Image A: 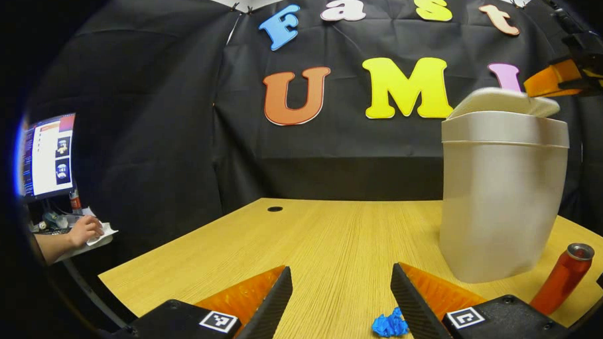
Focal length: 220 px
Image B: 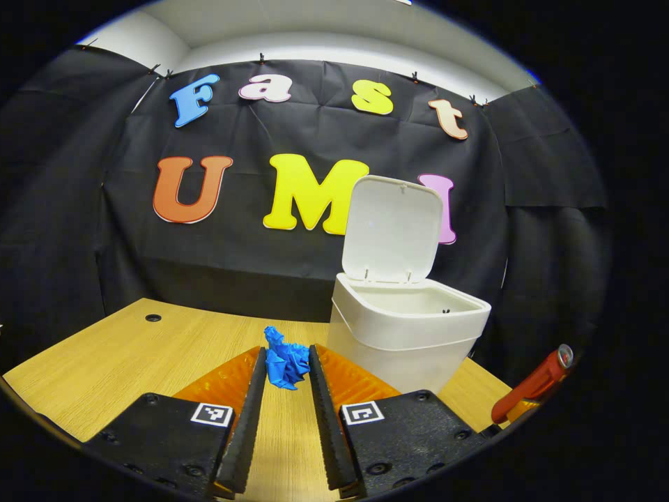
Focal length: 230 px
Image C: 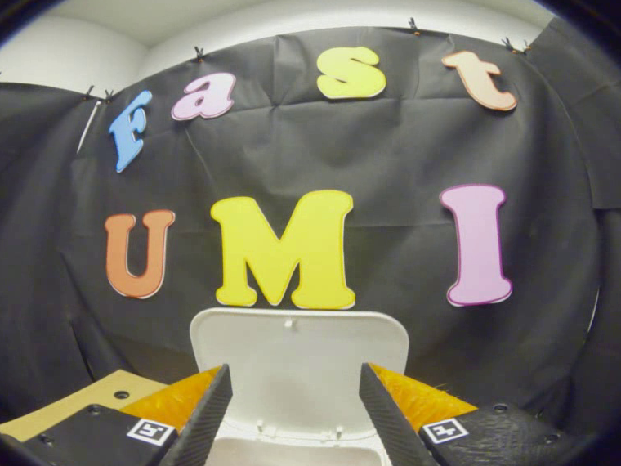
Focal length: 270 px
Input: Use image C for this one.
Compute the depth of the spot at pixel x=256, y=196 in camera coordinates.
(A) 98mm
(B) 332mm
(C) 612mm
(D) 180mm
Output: (C) 612mm
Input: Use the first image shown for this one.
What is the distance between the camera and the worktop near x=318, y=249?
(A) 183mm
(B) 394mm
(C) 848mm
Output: (B) 394mm
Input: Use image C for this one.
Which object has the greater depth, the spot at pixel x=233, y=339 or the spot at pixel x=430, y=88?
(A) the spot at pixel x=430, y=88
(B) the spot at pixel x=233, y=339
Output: (A) the spot at pixel x=430, y=88
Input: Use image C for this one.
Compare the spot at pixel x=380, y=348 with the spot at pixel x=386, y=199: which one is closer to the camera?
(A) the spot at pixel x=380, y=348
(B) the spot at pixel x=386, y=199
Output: (A) the spot at pixel x=380, y=348
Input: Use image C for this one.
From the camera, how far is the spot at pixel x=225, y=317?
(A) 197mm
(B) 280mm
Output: (A) 197mm
